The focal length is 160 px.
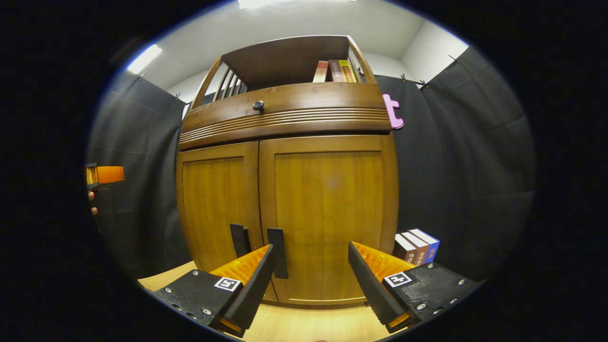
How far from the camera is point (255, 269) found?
95 mm

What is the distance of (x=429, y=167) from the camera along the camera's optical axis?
2.418 feet

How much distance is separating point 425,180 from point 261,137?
0.958m

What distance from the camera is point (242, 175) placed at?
12.30 inches

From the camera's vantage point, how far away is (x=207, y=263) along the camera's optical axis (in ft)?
1.007

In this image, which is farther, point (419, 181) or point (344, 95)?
point (419, 181)

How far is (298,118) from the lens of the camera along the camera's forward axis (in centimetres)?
30.1

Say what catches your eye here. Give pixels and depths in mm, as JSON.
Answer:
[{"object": "wooden shoe cabinet", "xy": [285, 118], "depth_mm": 304}, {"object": "dark knob", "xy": [258, 105], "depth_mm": 297}]

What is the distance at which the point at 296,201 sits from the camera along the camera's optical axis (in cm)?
30.1

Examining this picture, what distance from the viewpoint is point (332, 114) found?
294 mm

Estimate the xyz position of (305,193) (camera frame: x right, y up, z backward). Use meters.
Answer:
(-0.002, -0.043, -0.299)

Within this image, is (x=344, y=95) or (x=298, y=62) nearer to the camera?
(x=344, y=95)

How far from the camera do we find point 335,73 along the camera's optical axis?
0.466 m

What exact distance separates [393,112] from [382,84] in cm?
30.2

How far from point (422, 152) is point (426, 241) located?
27.12 inches

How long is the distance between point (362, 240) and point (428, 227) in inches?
32.99

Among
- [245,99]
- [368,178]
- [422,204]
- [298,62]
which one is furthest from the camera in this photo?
[422,204]

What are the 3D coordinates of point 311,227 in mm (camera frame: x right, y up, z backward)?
(12, -124, -295)
